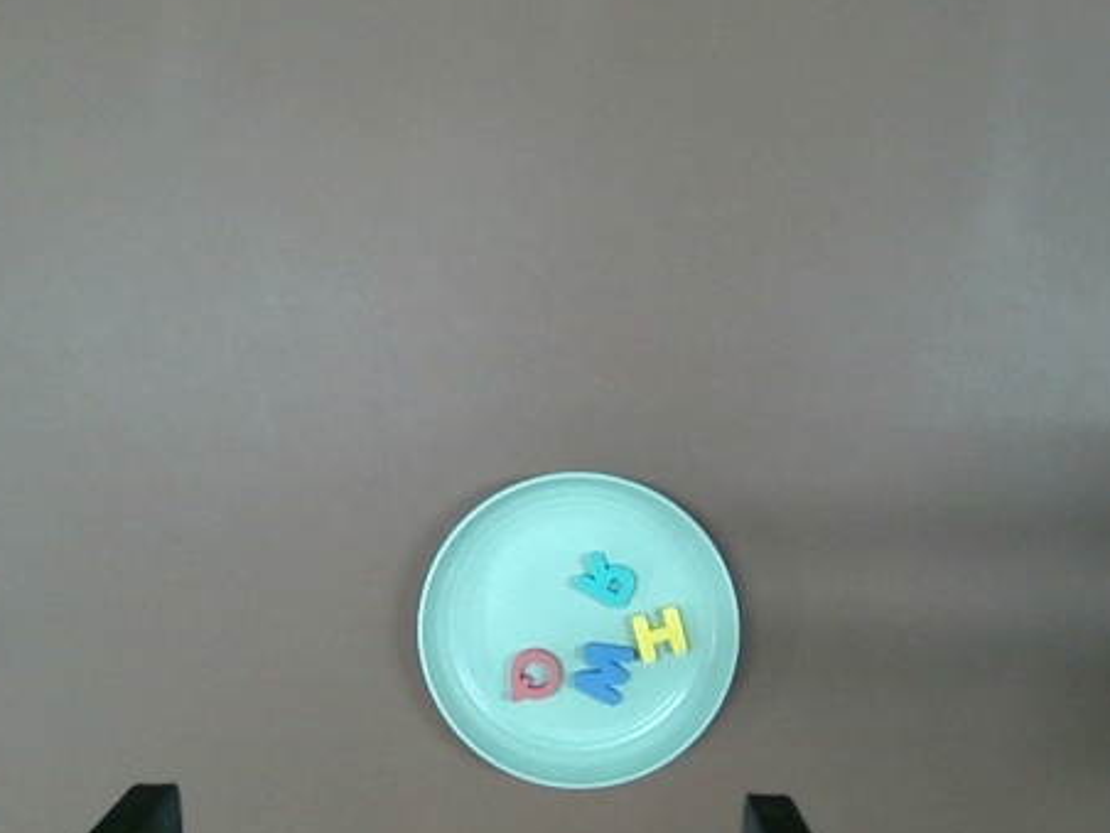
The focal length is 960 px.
Looking at the picture, what's the actual width of the blue plate, in millimetres?
198 mm
